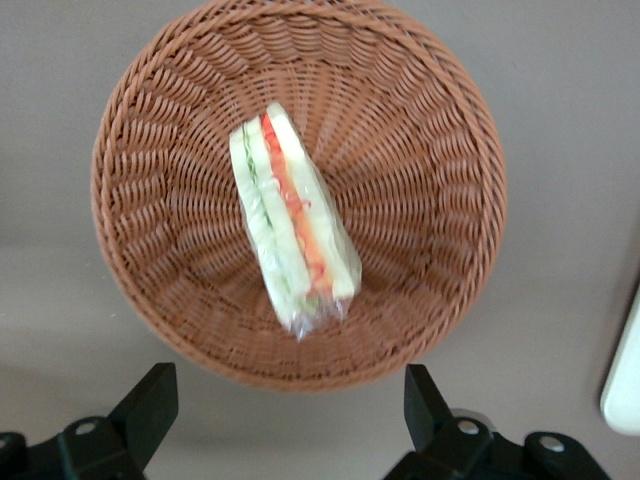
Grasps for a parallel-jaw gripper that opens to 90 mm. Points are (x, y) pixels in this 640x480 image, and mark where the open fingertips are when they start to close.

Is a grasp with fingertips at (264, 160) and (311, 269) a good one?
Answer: No

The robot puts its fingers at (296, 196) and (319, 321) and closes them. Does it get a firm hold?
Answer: No

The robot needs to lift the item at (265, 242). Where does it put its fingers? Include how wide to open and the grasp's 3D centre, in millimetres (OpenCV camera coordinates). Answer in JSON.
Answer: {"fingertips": [[236, 240], [343, 192]], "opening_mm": 73, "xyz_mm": [-21, -17, 240]}

